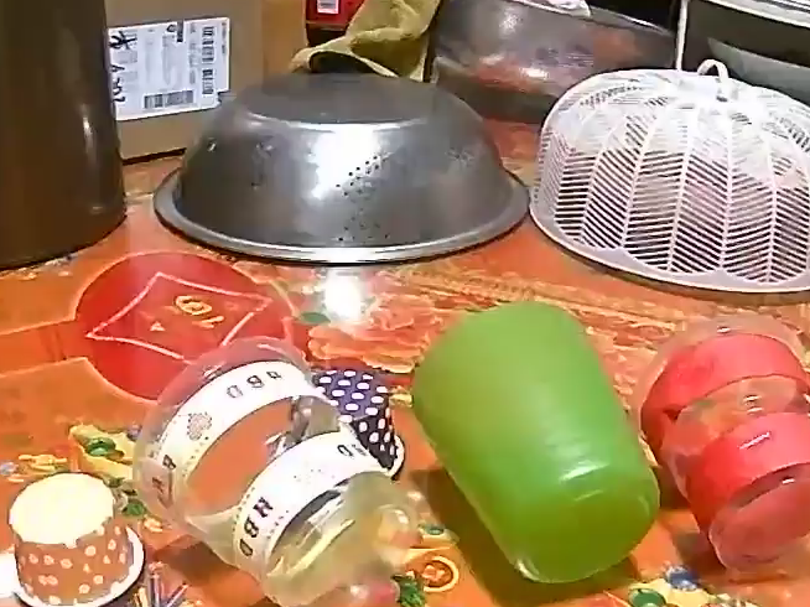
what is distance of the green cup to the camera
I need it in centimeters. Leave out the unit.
31.0
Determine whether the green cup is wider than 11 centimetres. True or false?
False.
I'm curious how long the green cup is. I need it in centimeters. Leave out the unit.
10.2
